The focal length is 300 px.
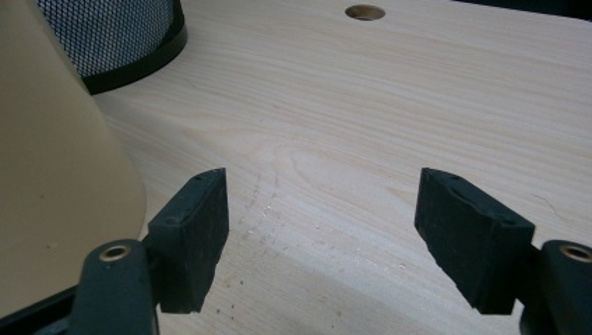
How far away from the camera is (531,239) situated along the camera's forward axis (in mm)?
66

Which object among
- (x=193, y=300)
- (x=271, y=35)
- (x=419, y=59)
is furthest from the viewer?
(x=271, y=35)

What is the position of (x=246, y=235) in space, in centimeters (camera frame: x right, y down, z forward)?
(-2.8, 3.9, 17.4)

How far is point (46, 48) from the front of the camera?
0.105m

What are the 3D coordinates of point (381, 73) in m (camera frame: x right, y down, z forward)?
(0.081, -0.088, 0.285)

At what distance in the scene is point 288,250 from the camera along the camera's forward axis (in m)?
0.167

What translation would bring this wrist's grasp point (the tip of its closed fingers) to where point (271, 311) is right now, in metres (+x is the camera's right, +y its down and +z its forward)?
(-0.020, 0.063, 0.033)

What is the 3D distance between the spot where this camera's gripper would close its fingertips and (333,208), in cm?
7.6

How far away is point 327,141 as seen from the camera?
0.224 meters

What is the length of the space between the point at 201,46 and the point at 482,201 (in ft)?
1.060

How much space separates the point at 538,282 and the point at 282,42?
0.317 metres

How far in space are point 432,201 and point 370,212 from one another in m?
0.093

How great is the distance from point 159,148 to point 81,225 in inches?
3.95

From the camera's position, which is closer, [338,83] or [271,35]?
[338,83]

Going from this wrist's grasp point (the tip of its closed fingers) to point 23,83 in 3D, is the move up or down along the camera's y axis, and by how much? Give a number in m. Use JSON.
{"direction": "up", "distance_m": 0.033}

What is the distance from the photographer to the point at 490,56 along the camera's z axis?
30.3 cm

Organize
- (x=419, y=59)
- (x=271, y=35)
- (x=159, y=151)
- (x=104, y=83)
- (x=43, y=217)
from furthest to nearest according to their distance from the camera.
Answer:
(x=271, y=35)
(x=419, y=59)
(x=104, y=83)
(x=159, y=151)
(x=43, y=217)

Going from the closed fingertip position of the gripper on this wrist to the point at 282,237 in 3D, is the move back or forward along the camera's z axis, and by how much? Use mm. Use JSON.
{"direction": "forward", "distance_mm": 60}

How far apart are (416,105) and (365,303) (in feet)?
0.561

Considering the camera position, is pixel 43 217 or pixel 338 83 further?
pixel 338 83

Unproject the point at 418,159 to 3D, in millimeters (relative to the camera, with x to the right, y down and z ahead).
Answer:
(85, -5, 210)

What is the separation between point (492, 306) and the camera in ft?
0.239

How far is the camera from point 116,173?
15.5 cm

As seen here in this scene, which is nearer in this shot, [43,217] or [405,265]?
[43,217]

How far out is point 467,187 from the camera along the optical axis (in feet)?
0.274

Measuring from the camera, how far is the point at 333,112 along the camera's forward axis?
9.72 inches

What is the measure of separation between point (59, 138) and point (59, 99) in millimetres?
14
